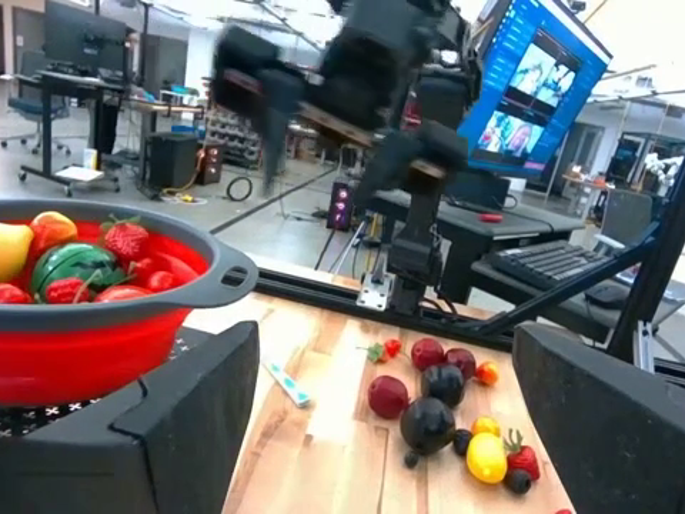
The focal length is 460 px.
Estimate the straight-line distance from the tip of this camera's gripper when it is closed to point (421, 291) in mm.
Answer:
669

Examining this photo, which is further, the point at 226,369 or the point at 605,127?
the point at 605,127

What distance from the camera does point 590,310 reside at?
826mm

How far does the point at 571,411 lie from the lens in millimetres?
83

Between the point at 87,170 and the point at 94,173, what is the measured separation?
0.170m

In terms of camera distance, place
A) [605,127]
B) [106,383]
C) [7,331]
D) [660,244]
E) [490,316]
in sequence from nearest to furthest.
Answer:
1. [7,331]
2. [106,383]
3. [660,244]
4. [490,316]
5. [605,127]

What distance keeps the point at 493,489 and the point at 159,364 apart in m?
0.355

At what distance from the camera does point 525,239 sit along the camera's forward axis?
1.112 m

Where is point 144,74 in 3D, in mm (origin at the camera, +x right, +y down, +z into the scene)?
(-1870, -1722, 4377)

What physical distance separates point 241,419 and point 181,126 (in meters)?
4.533

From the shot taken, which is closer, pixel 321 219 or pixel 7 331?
pixel 7 331

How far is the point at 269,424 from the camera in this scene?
1.602 ft

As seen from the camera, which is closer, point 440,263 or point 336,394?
point 336,394

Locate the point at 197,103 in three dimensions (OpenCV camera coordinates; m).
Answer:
(-1.396, -1.480, 4.469)

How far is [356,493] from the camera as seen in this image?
1.384ft

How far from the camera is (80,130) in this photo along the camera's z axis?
393.5 cm

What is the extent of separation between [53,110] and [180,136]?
973 millimetres

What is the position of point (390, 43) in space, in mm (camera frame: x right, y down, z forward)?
(30, -134, 291)

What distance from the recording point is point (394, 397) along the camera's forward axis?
1.750 ft

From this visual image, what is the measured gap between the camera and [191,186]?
4.101m

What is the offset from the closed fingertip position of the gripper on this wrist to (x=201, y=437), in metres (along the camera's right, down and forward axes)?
(-0.034, 0.009, -0.034)

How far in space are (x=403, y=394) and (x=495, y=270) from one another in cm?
53.1

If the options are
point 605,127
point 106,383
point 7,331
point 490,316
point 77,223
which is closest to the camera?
point 7,331

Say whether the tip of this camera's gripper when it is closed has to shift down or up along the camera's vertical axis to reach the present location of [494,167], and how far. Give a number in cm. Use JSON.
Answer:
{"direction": "up", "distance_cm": 26.3}

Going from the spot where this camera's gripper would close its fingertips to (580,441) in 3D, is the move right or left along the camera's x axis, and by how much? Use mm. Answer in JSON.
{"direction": "right", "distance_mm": 31}

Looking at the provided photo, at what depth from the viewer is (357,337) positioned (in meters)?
0.682
